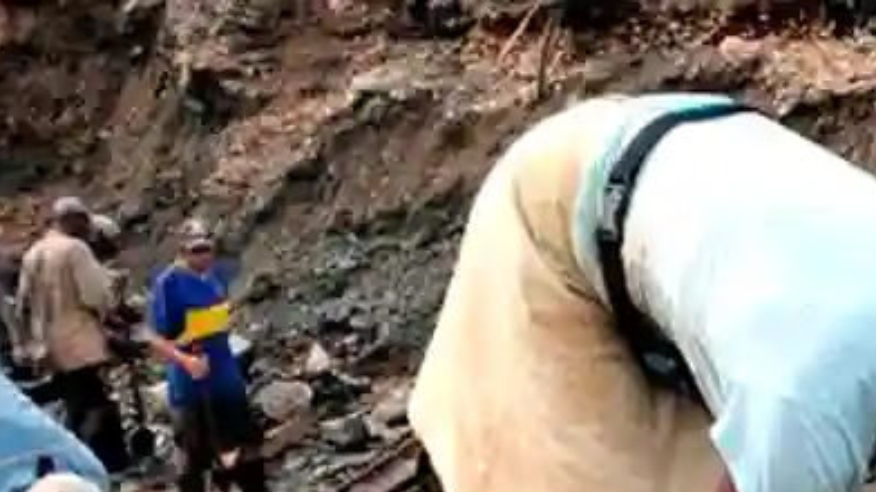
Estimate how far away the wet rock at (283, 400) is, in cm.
1177.0
